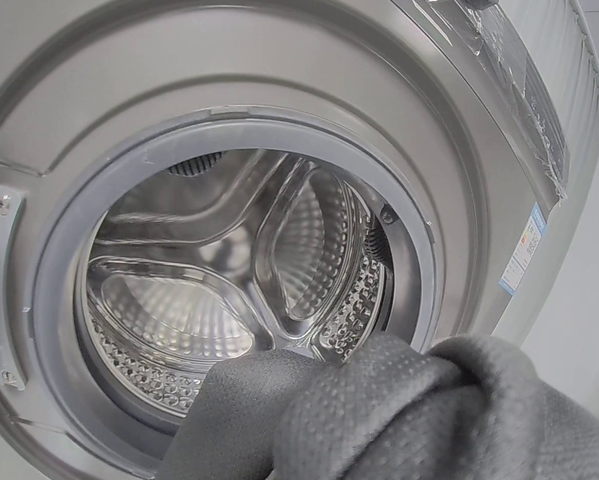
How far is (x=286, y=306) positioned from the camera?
0.518 meters

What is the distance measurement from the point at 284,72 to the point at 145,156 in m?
0.085

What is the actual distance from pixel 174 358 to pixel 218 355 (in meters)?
0.084

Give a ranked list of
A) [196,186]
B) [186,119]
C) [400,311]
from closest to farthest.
[186,119]
[400,311]
[196,186]

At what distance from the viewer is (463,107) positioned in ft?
0.566

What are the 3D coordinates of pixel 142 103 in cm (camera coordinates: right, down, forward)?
(-7.9, -7.1, 12.2)

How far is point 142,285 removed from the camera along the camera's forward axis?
42.3 cm

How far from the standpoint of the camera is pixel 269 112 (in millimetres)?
140

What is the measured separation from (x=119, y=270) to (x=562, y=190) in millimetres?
659

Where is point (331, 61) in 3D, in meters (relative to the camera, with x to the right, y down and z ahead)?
(0.016, -0.107, 0.147)

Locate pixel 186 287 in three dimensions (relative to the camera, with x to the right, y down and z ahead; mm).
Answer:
(-195, 75, 440)

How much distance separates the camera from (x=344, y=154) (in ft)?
0.519

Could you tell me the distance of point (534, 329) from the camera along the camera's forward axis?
63.25 inches

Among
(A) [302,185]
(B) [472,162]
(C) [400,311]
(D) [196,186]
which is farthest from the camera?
(A) [302,185]

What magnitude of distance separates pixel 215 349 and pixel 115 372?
266 millimetres

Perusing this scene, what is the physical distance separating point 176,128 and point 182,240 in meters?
0.318

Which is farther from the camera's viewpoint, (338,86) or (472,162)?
(472,162)

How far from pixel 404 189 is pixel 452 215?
6.6 cm

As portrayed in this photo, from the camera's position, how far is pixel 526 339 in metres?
1.623

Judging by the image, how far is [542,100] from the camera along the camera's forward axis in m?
0.206

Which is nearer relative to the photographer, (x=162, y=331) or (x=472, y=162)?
(x=472, y=162)

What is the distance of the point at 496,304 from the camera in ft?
0.867

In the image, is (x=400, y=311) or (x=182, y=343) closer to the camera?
(x=400, y=311)
